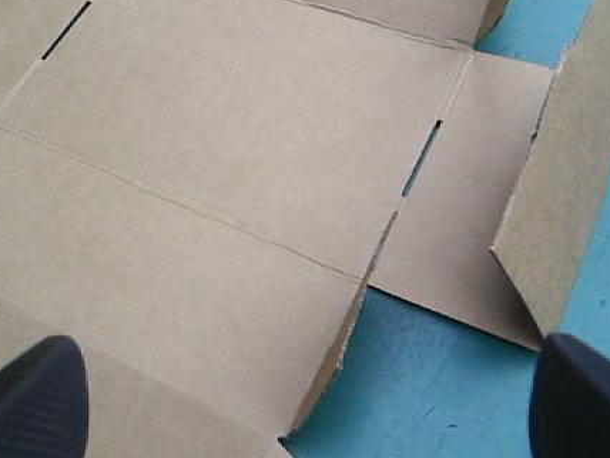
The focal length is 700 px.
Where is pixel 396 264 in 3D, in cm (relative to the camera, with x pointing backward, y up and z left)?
(-40.6, -2.0, -5.3)

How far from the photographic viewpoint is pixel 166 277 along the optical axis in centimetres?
40.9

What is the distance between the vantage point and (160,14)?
50.5cm

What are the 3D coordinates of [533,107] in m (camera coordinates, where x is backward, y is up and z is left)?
(-0.450, 0.077, -0.146)

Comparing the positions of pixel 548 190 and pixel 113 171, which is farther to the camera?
pixel 113 171

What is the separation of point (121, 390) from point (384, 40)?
0.927ft

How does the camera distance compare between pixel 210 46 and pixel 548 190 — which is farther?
pixel 210 46

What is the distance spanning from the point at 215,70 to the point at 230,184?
92 millimetres

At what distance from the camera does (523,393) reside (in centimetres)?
37.1

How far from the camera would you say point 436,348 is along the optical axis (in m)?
0.384

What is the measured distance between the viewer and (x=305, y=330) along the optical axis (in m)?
0.391

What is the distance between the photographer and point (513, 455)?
35.7cm

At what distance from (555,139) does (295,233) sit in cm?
15.5

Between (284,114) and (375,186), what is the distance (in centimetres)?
7.9

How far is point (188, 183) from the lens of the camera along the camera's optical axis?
438 millimetres

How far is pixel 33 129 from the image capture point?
46.6 centimetres

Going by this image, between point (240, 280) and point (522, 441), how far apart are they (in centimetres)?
17.1

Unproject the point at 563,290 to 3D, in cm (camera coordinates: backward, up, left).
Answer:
(-37.8, -3.2, -13.7)

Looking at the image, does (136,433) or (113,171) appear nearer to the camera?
(136,433)

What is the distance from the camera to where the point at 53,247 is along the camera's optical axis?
42.2 centimetres

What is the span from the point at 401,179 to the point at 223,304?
133 mm
